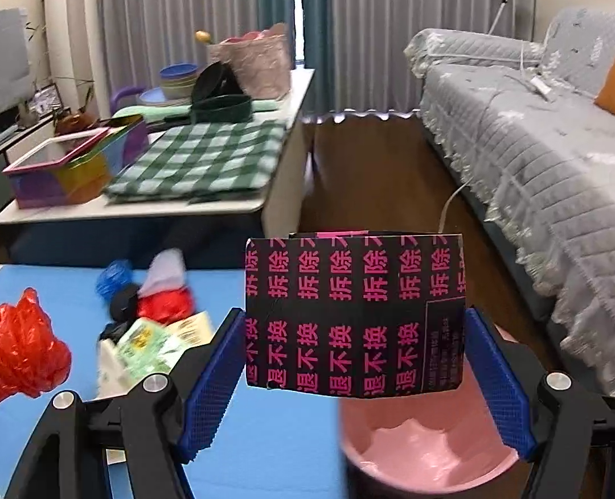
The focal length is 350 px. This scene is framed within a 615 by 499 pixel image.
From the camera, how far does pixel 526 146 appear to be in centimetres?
63.8

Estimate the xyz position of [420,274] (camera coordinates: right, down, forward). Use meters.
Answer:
(0.035, 0.008, 0.104)

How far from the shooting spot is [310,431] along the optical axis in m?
0.30

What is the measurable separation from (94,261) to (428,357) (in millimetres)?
570

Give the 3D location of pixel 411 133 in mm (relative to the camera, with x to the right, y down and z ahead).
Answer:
(571, -644, 1802)

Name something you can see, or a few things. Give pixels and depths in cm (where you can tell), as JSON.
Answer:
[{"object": "grey-covered sofa", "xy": [613, 194], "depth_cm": 38.8}, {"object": "pink bin", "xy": [425, 450]}]

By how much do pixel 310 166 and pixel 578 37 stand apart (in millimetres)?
1431

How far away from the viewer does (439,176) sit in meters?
1.35

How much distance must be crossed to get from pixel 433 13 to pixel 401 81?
0.51m

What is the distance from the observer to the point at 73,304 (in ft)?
1.48

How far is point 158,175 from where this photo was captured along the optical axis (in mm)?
494

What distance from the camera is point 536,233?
61.6cm

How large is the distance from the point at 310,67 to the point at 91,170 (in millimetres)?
1815

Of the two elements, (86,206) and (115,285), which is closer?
(115,285)

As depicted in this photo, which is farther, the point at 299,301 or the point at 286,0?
the point at 286,0

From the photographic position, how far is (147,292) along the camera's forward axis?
1.353ft

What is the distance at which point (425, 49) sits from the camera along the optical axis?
1395 millimetres

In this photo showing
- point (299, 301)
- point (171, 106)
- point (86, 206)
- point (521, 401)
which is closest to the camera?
point (521, 401)
